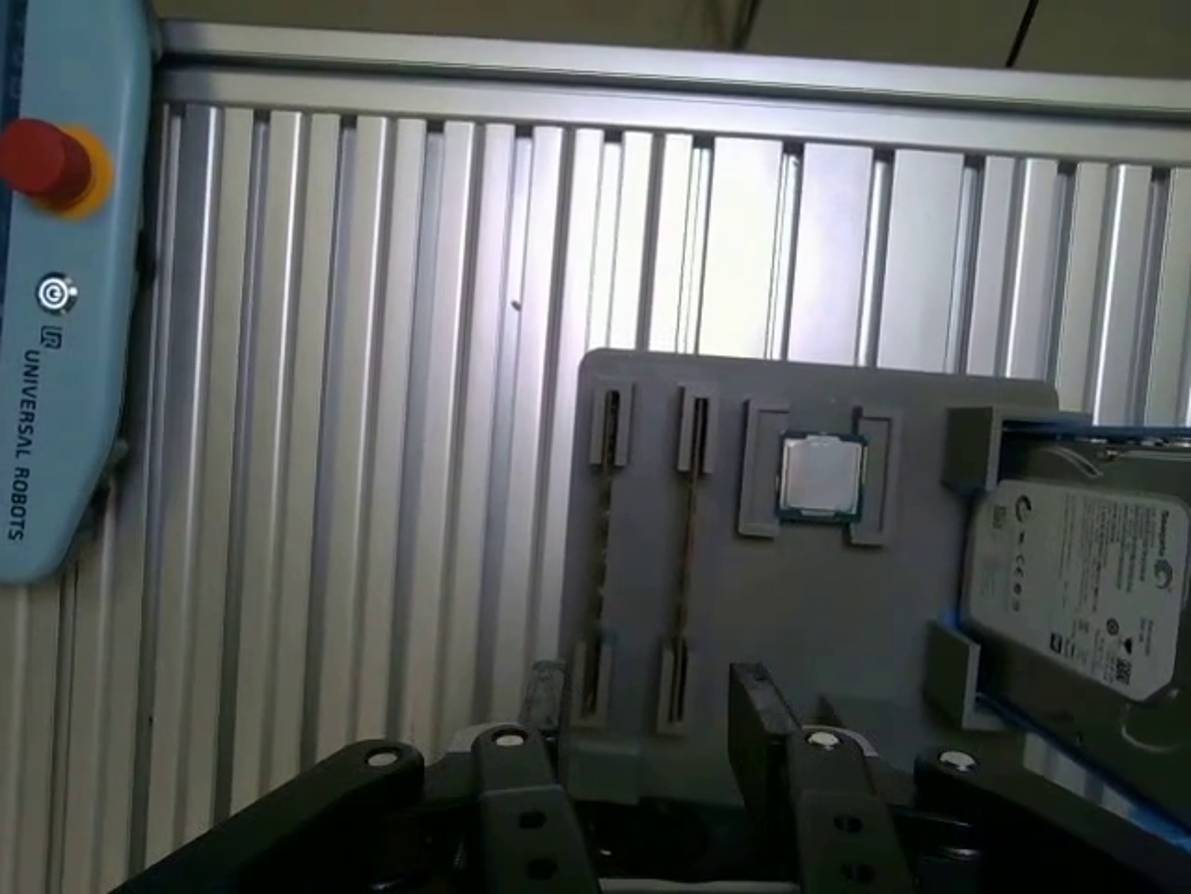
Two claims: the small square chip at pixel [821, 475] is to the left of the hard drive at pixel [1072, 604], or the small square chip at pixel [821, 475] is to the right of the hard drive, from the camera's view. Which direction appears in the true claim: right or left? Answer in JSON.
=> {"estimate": "left"}
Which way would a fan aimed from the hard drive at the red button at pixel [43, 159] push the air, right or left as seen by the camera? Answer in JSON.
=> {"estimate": "left"}
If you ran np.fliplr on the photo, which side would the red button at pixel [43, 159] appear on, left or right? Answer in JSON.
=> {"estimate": "right"}
